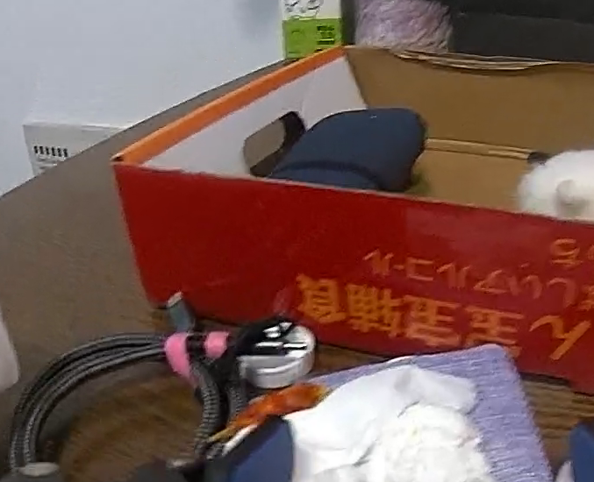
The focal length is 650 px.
Camera distance of point (131,364)? A rough figure will do.
25 centimeters.
How much distance separates the camera from point (139,421)? A rough figure will do.
24 centimeters.
If I'm looking through this camera, how far away is point (254,124)? A rough figure will do.
35 centimeters.
How far off is point (430,308) from whoever took this picture? A rough figure will do.
22 centimeters.
